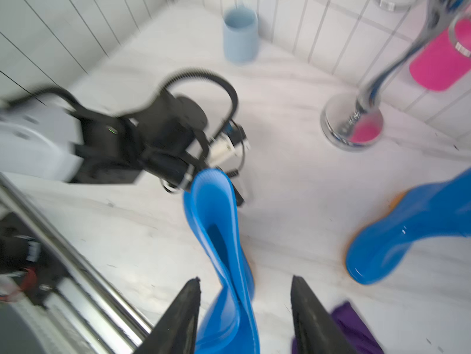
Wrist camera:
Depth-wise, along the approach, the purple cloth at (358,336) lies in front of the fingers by 13.2 cm.
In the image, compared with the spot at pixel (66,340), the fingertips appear higher.
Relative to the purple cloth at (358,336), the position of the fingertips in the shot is higher.
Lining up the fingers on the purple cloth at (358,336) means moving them 19.1 cm to the right and 29.6 cm down.
